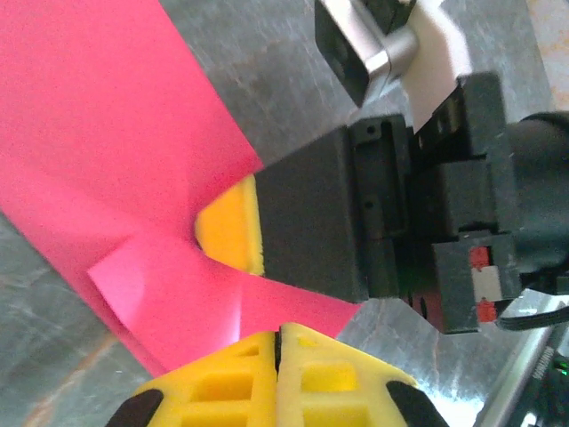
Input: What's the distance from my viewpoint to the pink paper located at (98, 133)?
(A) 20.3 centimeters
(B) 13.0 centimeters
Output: B
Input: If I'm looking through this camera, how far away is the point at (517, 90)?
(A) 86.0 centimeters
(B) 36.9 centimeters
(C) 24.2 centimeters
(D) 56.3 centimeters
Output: B
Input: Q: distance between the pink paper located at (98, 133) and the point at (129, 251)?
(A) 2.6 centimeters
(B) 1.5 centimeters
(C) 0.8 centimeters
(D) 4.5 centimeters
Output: D
